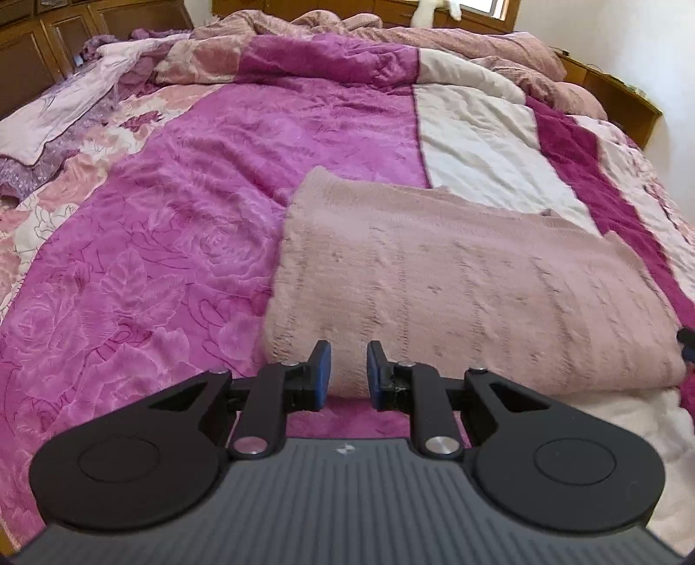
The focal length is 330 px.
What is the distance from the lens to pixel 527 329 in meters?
0.214

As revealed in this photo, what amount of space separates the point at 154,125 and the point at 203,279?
0.379 meters

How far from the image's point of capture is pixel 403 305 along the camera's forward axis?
0.702ft

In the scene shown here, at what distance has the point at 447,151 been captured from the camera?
449mm

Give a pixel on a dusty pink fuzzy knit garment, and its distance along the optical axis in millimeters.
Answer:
[456,286], 238 millimeters

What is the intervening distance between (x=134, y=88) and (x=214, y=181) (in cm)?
51.8

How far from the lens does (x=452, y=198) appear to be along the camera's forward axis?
0.348 meters

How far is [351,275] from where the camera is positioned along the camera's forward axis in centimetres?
21.5

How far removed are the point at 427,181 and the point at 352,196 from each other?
0.134 metres

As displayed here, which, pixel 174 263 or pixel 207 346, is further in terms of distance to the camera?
pixel 174 263

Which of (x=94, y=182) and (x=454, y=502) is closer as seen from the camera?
(x=454, y=502)

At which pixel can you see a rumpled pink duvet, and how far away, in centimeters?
(391, 31), 84.3 centimeters

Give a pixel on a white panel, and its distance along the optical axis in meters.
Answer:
(478,139), 0.521 meters

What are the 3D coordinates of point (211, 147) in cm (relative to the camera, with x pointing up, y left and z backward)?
(15.9, 17.3, -36.5)

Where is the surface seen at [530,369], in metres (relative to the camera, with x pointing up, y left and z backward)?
(-0.068, -0.130, -0.198)

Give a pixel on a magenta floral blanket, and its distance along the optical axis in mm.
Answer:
[173,217], 278 mm

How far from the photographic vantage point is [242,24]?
0.701m

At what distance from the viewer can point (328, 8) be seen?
1.660 metres

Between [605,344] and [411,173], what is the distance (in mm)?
298

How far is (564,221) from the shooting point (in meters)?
0.343

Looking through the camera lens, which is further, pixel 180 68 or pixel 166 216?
pixel 180 68
